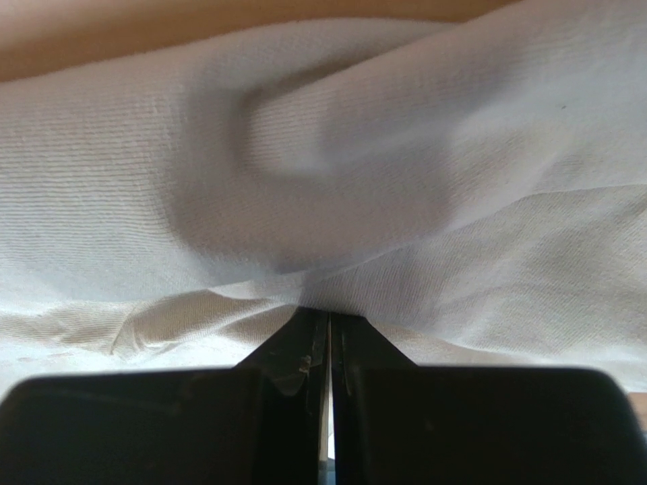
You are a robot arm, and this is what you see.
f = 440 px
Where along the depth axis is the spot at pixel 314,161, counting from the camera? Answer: 0.095 metres.
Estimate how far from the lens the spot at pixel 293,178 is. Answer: 0.099 metres.
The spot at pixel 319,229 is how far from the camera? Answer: 0.105 metres.
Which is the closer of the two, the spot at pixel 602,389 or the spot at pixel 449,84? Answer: The spot at pixel 602,389.
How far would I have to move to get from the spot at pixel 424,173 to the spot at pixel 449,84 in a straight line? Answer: 0.022 metres.
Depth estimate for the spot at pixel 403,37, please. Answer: 0.085 metres.
